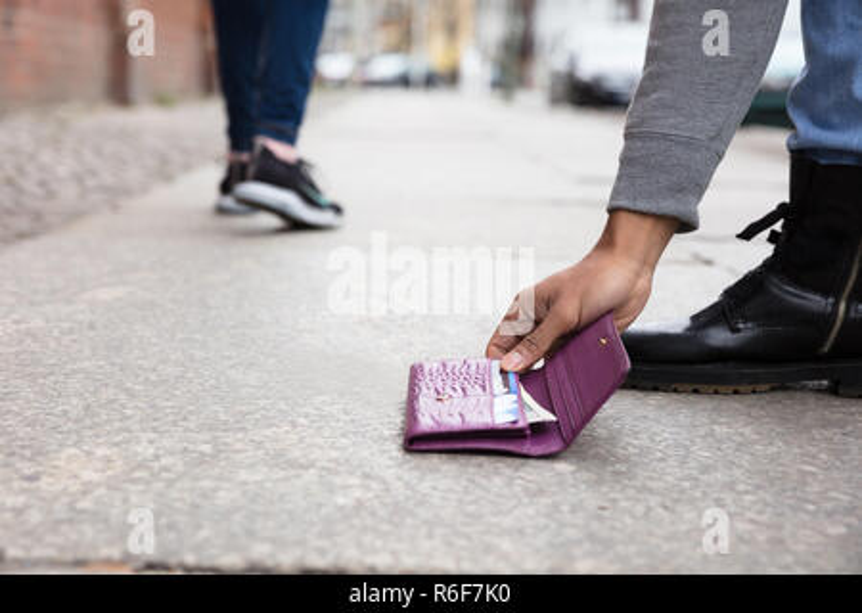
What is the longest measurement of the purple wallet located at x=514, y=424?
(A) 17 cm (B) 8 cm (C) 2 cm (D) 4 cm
(A) 17 cm
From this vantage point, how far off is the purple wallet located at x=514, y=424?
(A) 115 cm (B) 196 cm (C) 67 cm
(A) 115 cm
